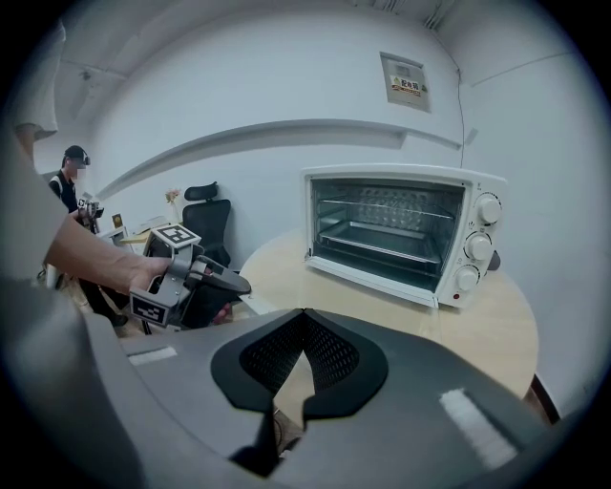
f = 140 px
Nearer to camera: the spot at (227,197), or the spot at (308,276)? the spot at (308,276)
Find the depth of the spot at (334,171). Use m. 0.284 meters
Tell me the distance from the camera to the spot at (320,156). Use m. 1.080 meters
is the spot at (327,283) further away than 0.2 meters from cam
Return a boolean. true
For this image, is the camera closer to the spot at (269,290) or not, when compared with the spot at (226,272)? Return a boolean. false
